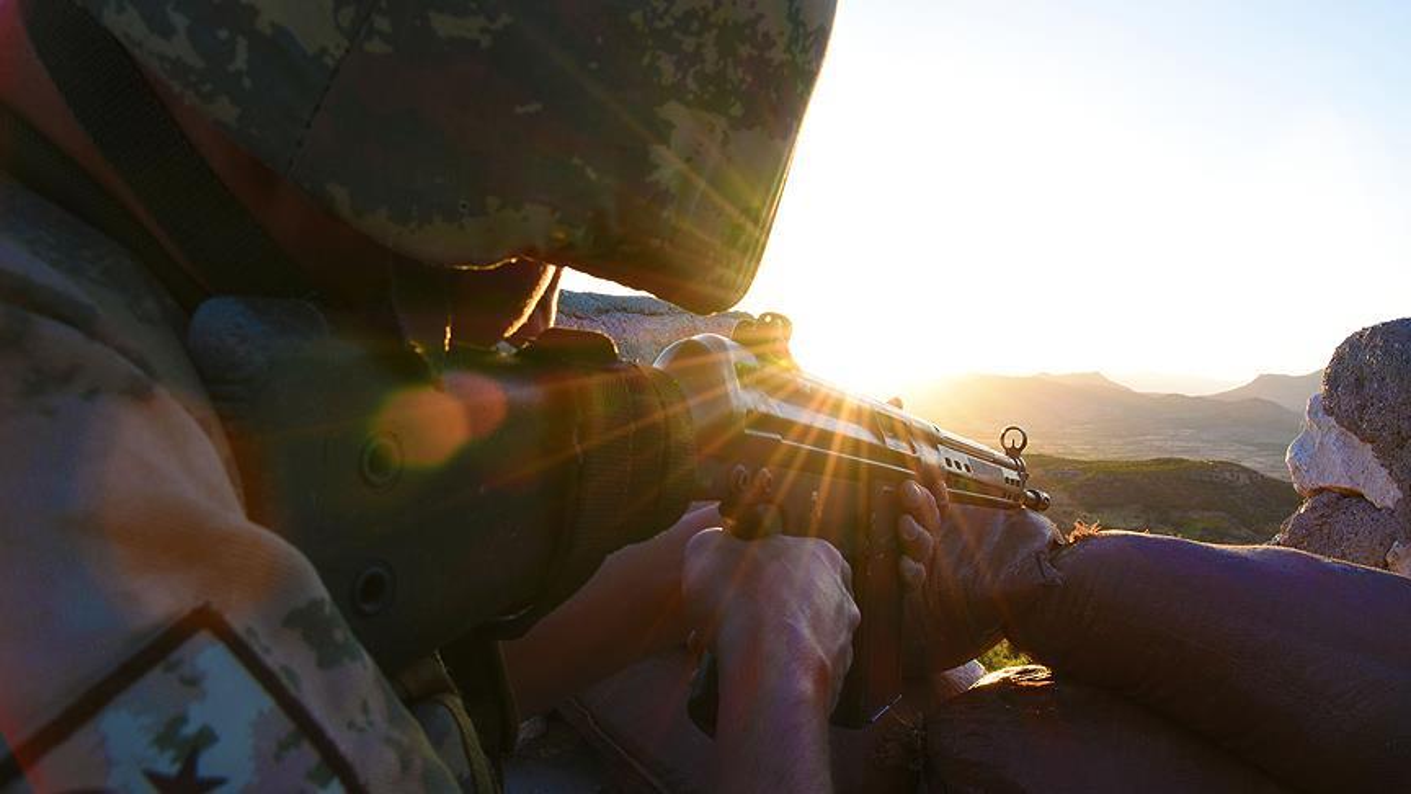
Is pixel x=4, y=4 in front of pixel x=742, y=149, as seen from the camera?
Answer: yes
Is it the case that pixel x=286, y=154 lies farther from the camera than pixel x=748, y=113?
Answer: no
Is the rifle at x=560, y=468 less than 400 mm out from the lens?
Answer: no
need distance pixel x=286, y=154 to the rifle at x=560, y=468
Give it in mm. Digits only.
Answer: 248
